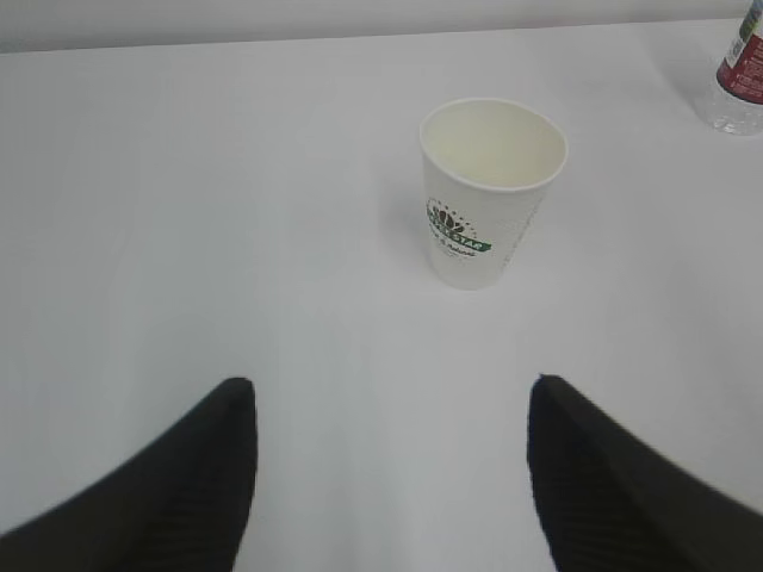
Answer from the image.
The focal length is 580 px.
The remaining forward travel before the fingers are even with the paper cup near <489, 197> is 23.1 cm.
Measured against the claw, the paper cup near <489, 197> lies right.
